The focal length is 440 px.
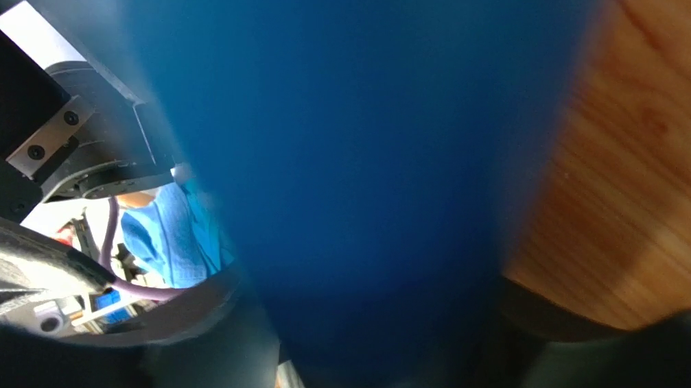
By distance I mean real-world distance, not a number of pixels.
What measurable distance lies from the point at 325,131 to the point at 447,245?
0.113 ft

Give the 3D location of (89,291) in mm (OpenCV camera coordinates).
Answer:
(-62, 23, 109)

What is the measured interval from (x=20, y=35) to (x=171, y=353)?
0.571 ft

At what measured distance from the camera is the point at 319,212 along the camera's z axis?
0.076 metres

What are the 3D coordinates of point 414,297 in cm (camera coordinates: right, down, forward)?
(1.4, 2.1, 8.7)

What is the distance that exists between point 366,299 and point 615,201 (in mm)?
57

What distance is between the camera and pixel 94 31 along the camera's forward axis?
171 millimetres

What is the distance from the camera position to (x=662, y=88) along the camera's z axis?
7.5 centimetres

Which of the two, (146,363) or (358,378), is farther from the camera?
(358,378)

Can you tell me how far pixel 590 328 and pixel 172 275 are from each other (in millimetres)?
705

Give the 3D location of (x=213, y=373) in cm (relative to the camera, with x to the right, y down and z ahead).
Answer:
(-2.3, 3.2, 7.9)

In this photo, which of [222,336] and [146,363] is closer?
[146,363]

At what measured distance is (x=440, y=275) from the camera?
8.7 cm

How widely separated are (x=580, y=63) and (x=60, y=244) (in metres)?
0.120

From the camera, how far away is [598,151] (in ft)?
0.298

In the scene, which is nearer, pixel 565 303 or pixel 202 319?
pixel 202 319

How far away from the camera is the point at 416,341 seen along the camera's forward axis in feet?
0.312

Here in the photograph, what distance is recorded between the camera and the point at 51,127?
18.3cm

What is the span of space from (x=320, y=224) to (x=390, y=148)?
1.9 centimetres

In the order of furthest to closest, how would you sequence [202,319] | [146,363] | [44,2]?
1. [44,2]
2. [202,319]
3. [146,363]

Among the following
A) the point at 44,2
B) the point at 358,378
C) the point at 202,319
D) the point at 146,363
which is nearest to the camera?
the point at 146,363

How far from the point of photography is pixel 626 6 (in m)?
0.076

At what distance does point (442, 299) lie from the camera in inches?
3.58
